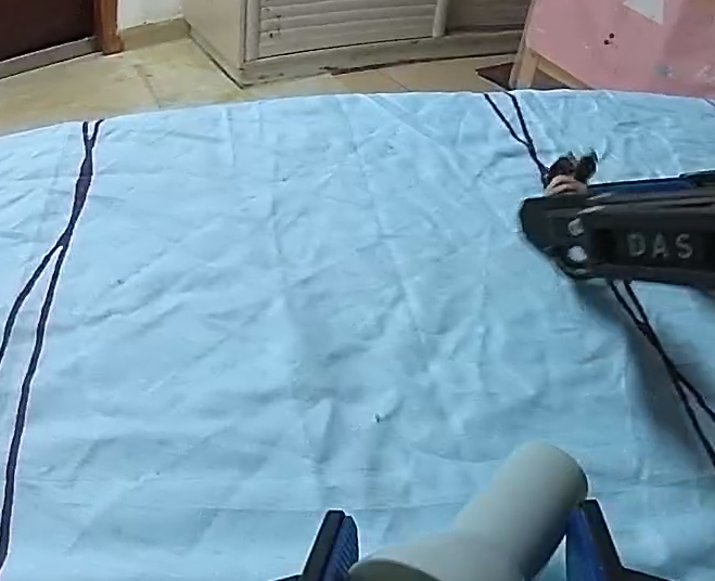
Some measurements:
Pixel (x=0, y=176) appears at a camera distance of 26 cm.
The distance between the lens and pixel (x=559, y=167) is 27 cm.
Pixel (x=528, y=255) is at a depth of 24 cm.
Comparing pixel (x=519, y=22) with pixel (x=301, y=578), the object at greater depth is pixel (x=519, y=22).
The range from the camera to pixel (x=32, y=513) is 15 cm.
The camera is separated from pixel (x=26, y=120) by 190 cm.
